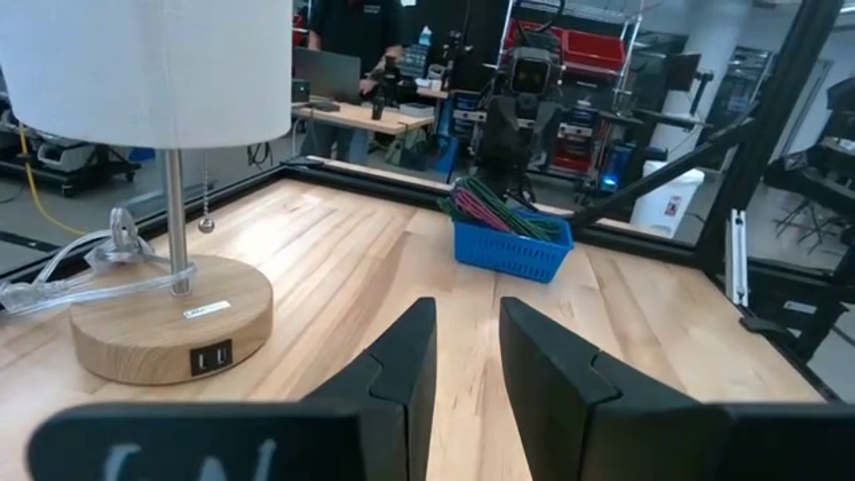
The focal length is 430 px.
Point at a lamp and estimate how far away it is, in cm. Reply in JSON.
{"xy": [158, 74], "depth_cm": 21.9}
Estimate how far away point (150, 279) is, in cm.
32.4
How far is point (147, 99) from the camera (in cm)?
22.1
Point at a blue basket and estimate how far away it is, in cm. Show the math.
Pixel: (527, 258)
Edges: (454, 252), (568, 252)
Span in pixels = 568 − 454 = 114 px
Real span ≈ 14.1 cm
Depth = focal length × real span / span in pixels = 430 × 14.1 / 114 = 53.2 cm
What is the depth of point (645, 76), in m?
3.75
